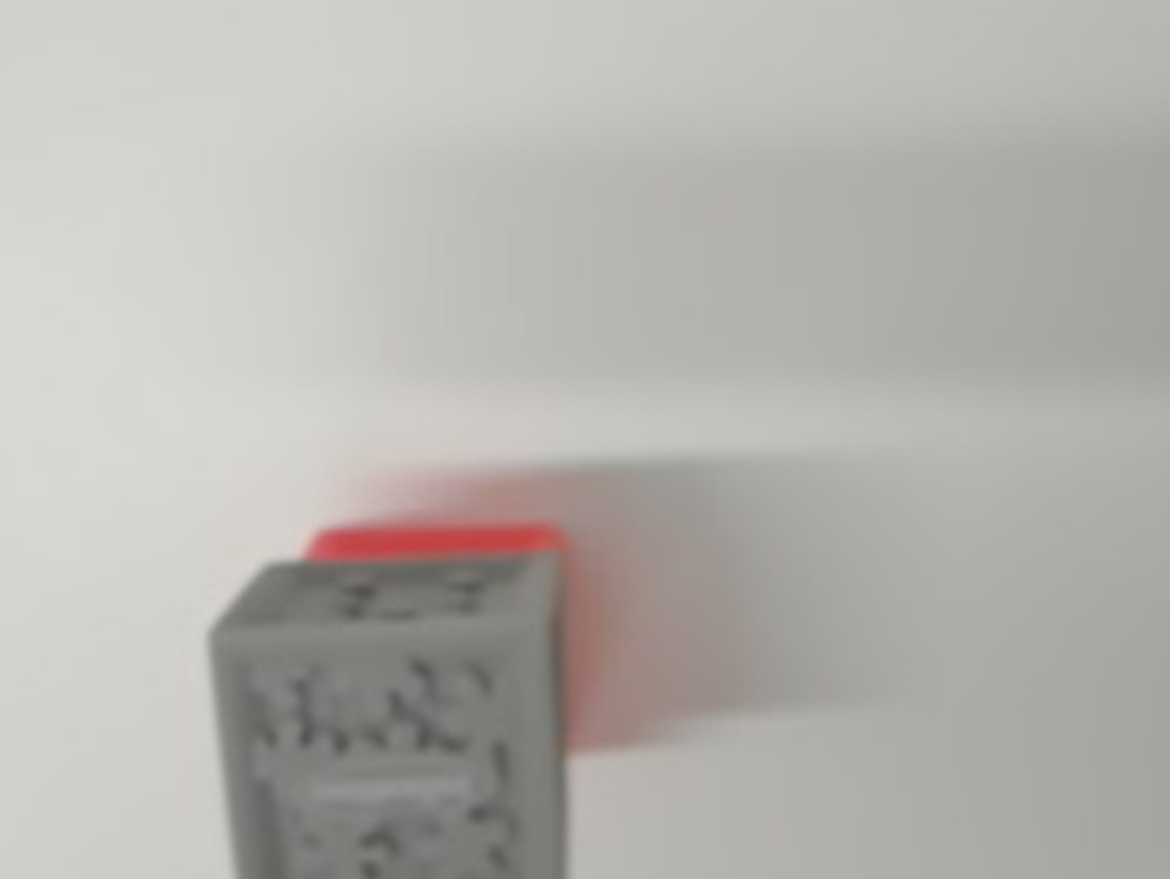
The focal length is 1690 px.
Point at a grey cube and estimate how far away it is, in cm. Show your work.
Position in the image: (390, 692)
Endpoints: (222, 751), (560, 740)
Size in the image = sqrt((560 - 222)**2 + (751 - 740)**2) = 338 px
True size ~ 5.5 cm
Depth = focal length * true size / size in the image = 1690 * 5.5 / 338 = 27.5 cm
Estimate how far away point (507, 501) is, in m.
0.372
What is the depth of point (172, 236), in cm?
35.9
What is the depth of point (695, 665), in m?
0.379
